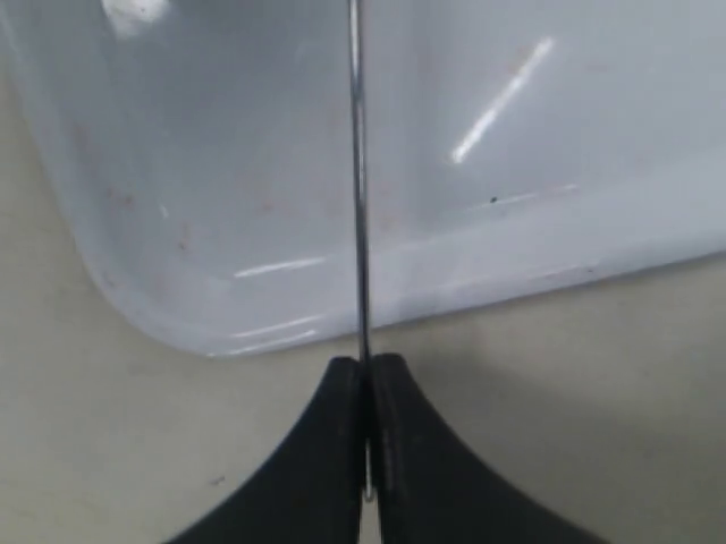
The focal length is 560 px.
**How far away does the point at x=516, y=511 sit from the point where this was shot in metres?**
0.063 m

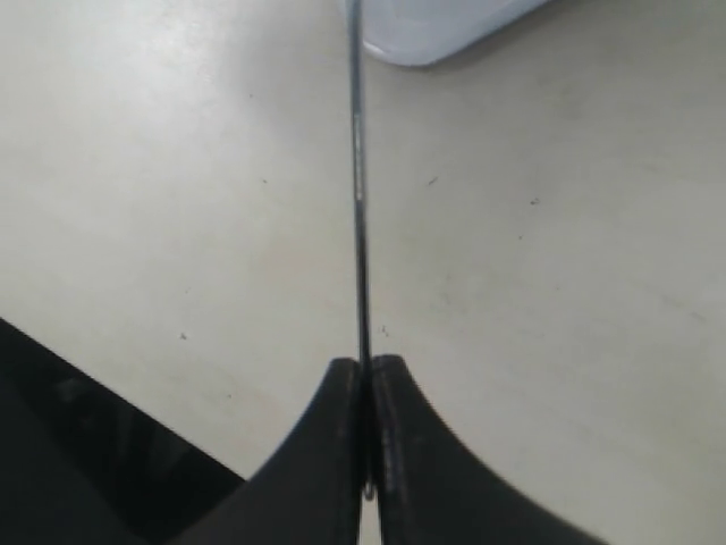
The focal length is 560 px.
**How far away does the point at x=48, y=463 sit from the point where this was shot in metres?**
0.378 m

